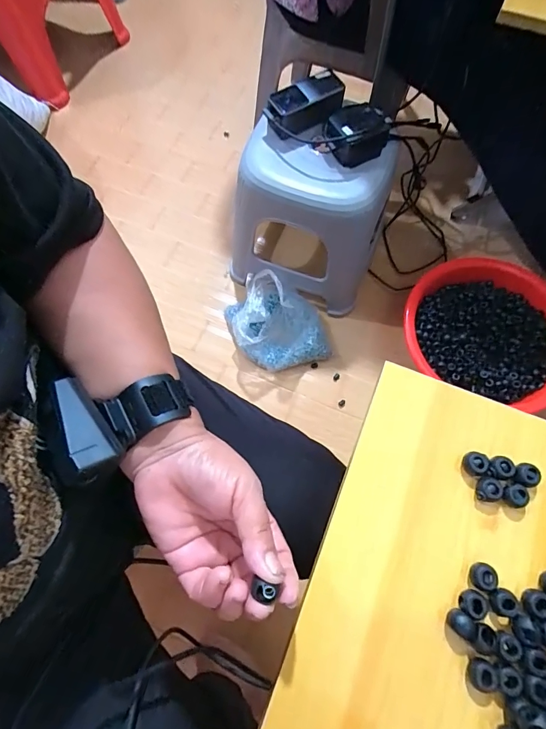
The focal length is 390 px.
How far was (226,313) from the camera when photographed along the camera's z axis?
0.839 metres

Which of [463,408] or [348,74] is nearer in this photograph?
[463,408]

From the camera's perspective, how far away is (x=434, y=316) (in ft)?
2.496

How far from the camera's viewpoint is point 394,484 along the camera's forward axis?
0.965ft

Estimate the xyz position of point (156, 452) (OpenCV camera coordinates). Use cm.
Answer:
(-7.6, 5.8, 25.2)

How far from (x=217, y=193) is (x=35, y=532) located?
3.214ft

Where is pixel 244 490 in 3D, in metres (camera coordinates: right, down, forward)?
(-0.017, 0.077, 0.237)

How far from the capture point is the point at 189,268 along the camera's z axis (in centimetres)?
93.6

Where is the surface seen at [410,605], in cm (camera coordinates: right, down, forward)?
(9.4, 16.5, 26.4)

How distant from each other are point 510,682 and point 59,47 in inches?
64.29

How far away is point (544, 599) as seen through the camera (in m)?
0.254

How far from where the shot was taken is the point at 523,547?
0.903 ft

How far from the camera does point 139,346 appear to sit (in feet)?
0.884

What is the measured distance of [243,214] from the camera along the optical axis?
2.361 ft

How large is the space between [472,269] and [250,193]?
0.475 metres

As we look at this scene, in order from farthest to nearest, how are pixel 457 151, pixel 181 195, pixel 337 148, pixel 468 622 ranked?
pixel 181 195, pixel 457 151, pixel 337 148, pixel 468 622

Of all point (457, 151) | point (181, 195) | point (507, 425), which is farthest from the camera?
point (181, 195)

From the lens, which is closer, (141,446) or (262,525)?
(262,525)

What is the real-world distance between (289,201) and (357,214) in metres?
0.114

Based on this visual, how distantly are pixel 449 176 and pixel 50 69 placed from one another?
1.030 meters

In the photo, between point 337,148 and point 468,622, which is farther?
point 337,148

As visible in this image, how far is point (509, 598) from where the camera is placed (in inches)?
10.02

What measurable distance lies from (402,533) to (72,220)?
31.9cm
